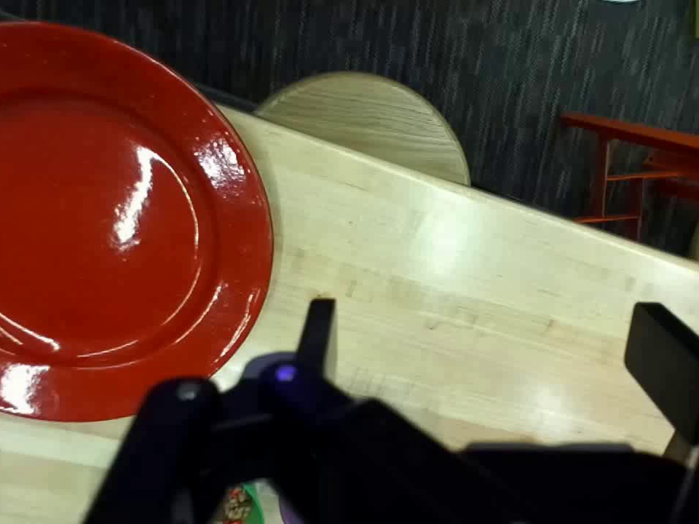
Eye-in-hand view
> Estimate the distance from the camera to the spot at pixel (x=385, y=126).
794 millimetres
> Quick one: depth of the spot at pixel (x=68, y=81)?
343 millimetres
> Which lies at the greater depth: the spot at pixel (x=232, y=192) or the spot at pixel (x=242, y=54)?
the spot at pixel (x=242, y=54)
> How far is the spot at pixel (x=185, y=155) from me, looking through this camera?
364 millimetres
> distance the spot at pixel (x=548, y=269) and the spot at pixel (x=220, y=233)
251 millimetres
> From the camera, how far is the spot at pixel (x=548, y=269)?
414 millimetres
> Work out how far the spot at pixel (x=220, y=233) is from the camera's viewpoint.
377 millimetres
> Between the spot at pixel (x=232, y=192) and the spot at pixel (x=68, y=81), what's the distance?
117 millimetres
